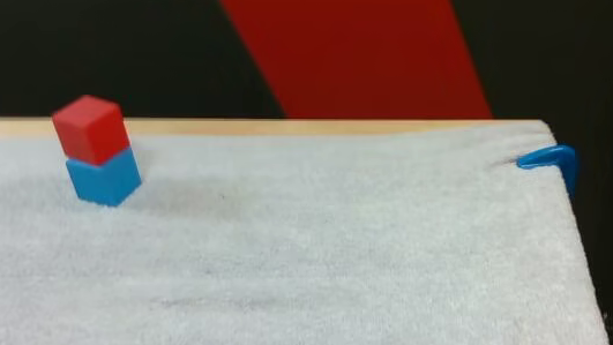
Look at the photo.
Tell me the width of the red cube @ (90, 128) in the real world. (Unit: centimeters) Tell me briefly.
5.3 centimetres wide.
If I'm looking through this camera, how far away is the blue cube @ (105, 184) (centimeters)? Answer in a sentence.
It's roughly 60.4 centimetres from the lens.
Say how far the red cube @ (90, 128) is from the blue cube @ (105, 184). (Unit: centimeters) Tell me briefly.
~5.2 centimetres
